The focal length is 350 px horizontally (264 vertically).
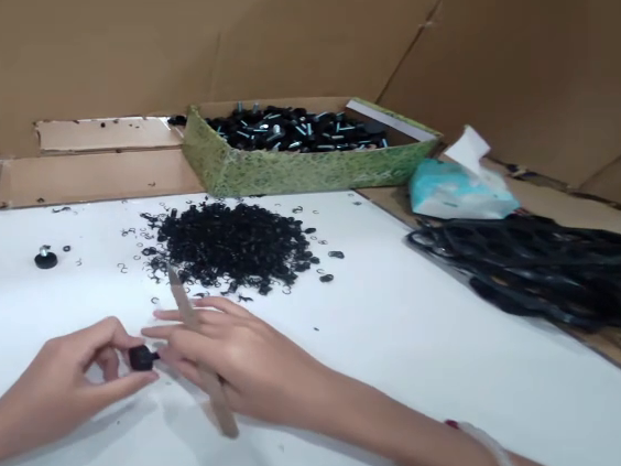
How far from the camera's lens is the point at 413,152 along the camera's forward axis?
58.0 centimetres

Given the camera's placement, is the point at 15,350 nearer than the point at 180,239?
Yes

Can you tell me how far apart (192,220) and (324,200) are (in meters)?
0.229

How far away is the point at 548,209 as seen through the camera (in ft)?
2.132

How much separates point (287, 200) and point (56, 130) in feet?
1.503

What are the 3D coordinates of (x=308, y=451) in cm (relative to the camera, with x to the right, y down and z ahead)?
(-0.6, 20.0, 28.8)

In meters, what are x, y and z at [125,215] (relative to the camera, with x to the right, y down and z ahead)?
(-0.224, -0.027, 0.418)

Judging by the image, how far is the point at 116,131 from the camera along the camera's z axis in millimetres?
602

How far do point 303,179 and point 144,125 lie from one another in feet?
1.270

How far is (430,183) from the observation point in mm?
572

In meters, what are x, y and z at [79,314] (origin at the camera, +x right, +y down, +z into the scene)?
(-0.203, 0.110, 0.290)

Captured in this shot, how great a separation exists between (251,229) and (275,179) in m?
0.132

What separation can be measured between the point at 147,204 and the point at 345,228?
0.863 ft

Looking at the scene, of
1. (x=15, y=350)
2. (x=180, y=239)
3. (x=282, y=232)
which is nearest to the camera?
(x=15, y=350)

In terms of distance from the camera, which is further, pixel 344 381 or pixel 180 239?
pixel 180 239

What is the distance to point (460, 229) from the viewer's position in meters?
0.550

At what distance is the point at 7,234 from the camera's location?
32.2 cm

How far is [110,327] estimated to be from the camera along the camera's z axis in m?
0.229

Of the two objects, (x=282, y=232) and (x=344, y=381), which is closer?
(x=344, y=381)

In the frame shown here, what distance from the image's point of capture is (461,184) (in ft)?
1.887

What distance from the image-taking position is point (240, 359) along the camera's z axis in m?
0.229

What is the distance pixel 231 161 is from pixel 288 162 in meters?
0.072

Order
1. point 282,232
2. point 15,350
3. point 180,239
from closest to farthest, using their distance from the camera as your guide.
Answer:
1. point 15,350
2. point 180,239
3. point 282,232
